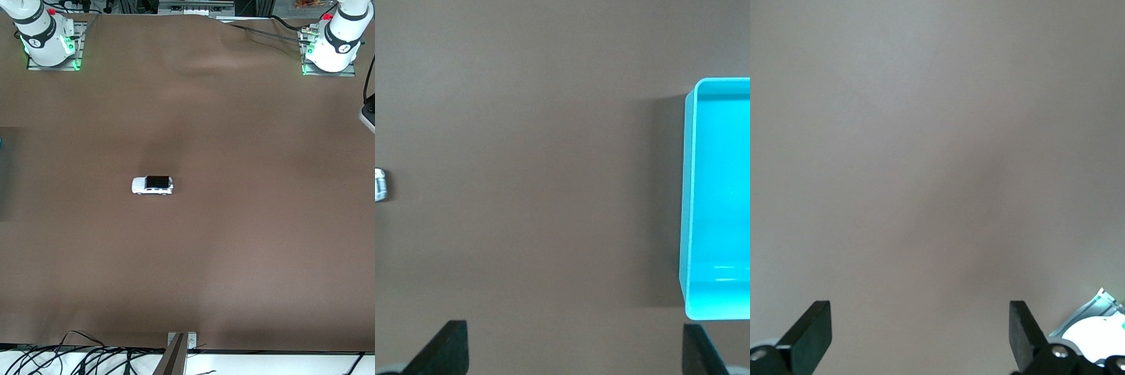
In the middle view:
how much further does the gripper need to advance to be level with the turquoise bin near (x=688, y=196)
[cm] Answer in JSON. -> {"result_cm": 33.3}
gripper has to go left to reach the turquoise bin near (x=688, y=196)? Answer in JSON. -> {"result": false}
